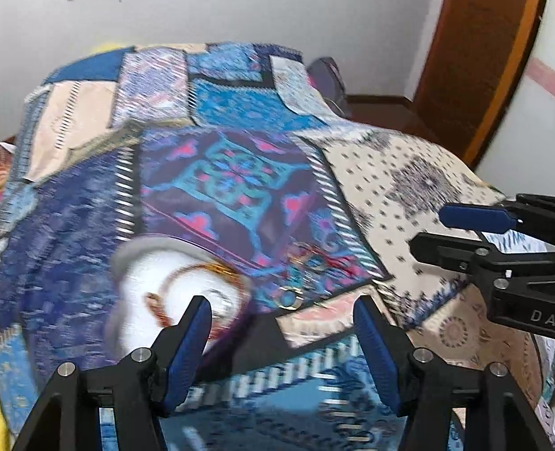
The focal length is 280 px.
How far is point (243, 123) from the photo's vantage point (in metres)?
0.491

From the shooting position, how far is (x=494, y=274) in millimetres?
95

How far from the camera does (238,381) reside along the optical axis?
14.9 centimetres

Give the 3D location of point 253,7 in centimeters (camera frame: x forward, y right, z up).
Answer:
(109.2, -13.3, 113.1)

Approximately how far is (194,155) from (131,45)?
4.134ft

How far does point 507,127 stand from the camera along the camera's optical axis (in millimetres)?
796

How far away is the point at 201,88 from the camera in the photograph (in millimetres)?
547

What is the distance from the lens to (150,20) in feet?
3.081

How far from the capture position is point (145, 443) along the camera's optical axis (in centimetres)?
4.2

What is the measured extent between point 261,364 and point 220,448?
63mm

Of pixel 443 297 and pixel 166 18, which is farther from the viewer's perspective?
pixel 166 18

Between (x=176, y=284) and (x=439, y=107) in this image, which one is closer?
(x=176, y=284)

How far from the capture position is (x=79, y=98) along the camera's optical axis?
1.426 feet

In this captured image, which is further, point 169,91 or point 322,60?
point 322,60

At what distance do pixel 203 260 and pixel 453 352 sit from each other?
20.9 cm

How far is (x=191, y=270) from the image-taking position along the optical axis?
7.01 inches

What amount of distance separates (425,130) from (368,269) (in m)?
2.028

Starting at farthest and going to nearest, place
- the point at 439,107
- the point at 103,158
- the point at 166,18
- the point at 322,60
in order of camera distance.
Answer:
the point at 439,107 → the point at 322,60 → the point at 166,18 → the point at 103,158

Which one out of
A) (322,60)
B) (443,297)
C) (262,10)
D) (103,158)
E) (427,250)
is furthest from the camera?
(322,60)

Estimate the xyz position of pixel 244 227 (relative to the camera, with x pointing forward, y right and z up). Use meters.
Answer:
(0.240, -0.029, -0.002)

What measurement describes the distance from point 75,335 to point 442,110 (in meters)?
2.242

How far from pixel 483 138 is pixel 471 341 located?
1.150 meters

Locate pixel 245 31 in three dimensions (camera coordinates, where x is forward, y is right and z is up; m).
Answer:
(1.187, -0.172, 1.032)
